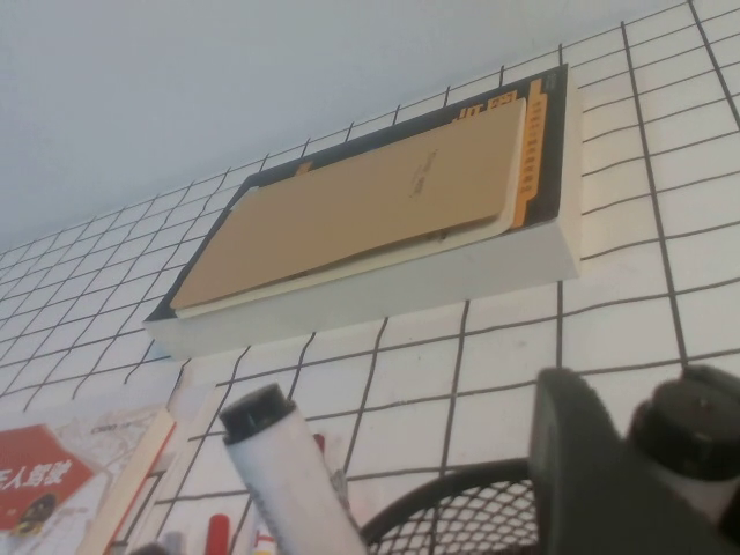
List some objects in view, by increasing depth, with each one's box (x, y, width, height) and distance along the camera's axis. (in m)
black mesh pen holder: [362, 459, 176, 96]; 0.157 m
brown notebook: [171, 102, 353, 208]; 0.387 m

